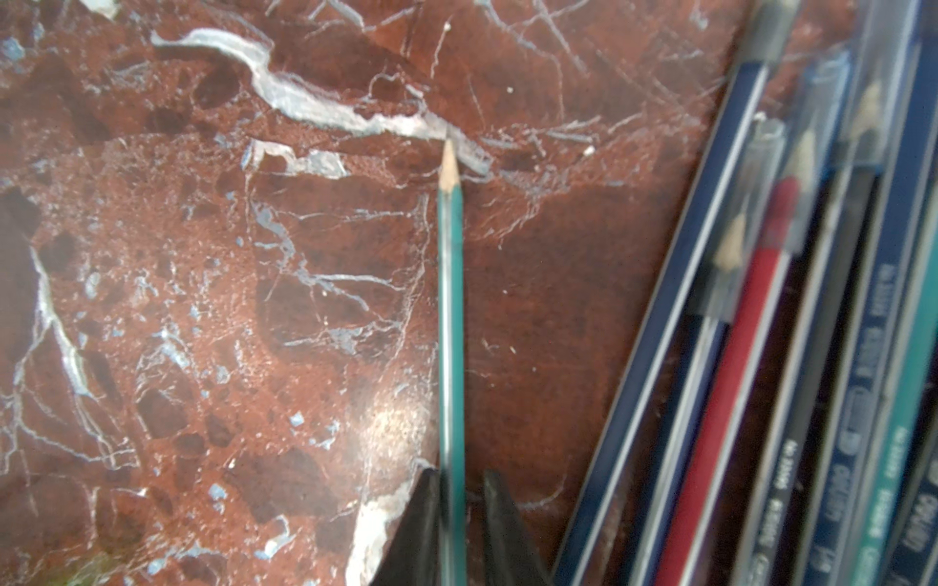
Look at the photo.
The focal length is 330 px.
To get the tool pointing straight at the teal pencil at pixel x=451, y=192, which way do I go and by how much?
1) left by 0.1in; up by 2.8in
2) left by 0.1in; down by 2.8in
1)
Tell me how far into the scene the teal pencil at pixel x=451, y=192 sits, measured from the camera.
1) 0.9in
2) 7.9in
3) 1.8in
4) 3.7in
4)
